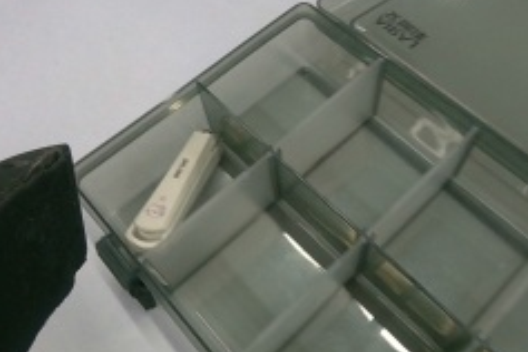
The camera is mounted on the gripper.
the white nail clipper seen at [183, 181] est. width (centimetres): 1.5
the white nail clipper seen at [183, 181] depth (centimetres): 19.1
